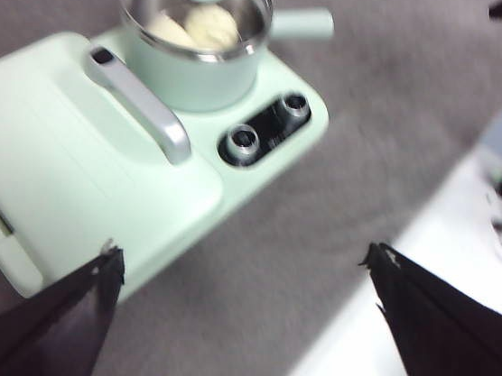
how far do my fingers have to go to hit the plain bun near (170, 31), each way
No need to be exact. Head 0.08 metres to the left, 0.05 metres up and 0.33 metres forward.
What forward distance along the tool axis separates the fingertips from the pleated bun near (213, 25)? No need to be exact. Roughly 0.35 metres.
How much do the fingers need to go left or right to get in line with the pleated bun near (213, 25)? No need to be exact. Estimate: 0.04 metres to the left.
Vertical misalignment, gripper frame, to the pleated bun near (213, 25): how much and which way? No need to be exact. Just 0.05 metres up.
